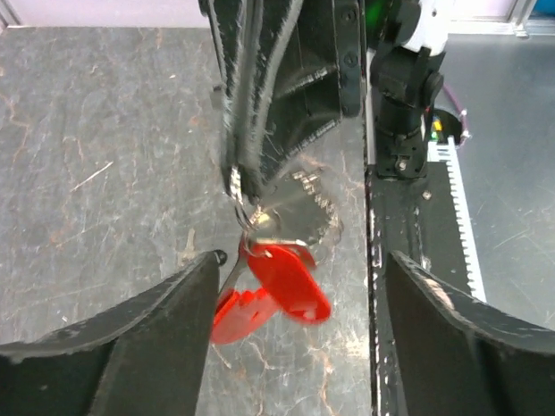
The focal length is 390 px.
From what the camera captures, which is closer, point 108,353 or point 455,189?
point 108,353

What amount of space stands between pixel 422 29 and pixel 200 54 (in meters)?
0.432

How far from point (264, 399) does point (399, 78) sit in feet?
1.288

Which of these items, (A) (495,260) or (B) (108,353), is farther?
(A) (495,260)

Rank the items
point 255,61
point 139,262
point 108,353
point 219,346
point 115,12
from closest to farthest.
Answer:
point 108,353, point 255,61, point 219,346, point 139,262, point 115,12

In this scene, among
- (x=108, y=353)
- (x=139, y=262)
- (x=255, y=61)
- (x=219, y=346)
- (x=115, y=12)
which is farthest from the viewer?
(x=115, y=12)

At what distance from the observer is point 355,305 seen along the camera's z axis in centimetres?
43.5

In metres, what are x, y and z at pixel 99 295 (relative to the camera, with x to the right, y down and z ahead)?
(-0.208, 0.104, 0.468)

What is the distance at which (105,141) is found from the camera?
0.609 m

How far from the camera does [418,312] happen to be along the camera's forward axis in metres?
0.107

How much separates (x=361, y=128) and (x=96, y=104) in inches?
17.17

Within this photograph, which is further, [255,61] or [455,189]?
[455,189]

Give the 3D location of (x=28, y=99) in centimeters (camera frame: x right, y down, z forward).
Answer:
(-41.8, -18.2, 67.8)

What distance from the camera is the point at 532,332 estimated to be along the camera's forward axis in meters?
0.072

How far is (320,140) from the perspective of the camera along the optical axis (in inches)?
22.79

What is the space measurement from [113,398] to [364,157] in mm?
521

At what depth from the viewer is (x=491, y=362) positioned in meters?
0.065

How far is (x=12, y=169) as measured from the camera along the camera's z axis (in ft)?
1.939

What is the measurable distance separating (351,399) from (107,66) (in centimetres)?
67.4

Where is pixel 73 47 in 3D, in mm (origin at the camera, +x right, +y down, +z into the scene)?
(-383, -302, 755)

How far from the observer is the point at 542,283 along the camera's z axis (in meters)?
0.427

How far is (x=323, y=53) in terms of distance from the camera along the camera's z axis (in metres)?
0.166

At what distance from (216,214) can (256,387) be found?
22.2 centimetres
